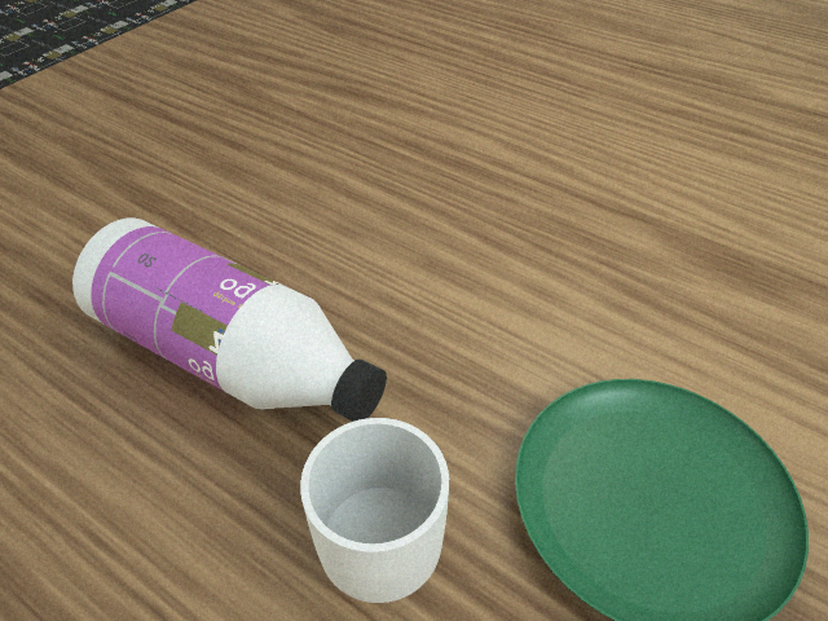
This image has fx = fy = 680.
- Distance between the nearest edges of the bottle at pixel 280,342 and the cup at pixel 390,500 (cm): 2 centimetres
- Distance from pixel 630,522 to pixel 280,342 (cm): 19 centimetres
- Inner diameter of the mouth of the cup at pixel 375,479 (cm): 5 centimetres
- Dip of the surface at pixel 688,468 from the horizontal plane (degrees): 0 degrees
